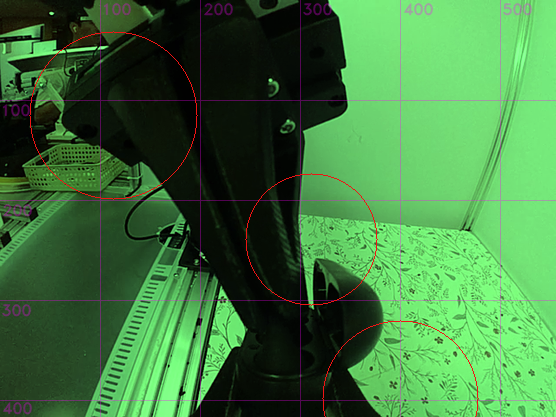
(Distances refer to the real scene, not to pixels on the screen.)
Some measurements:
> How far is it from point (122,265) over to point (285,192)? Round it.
51cm
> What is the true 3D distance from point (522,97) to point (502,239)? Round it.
41cm
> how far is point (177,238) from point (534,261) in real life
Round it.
85cm
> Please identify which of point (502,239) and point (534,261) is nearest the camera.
point (534,261)
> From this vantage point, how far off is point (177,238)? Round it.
60cm
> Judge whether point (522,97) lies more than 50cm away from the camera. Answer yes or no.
yes
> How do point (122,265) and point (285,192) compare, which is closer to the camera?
point (285,192)
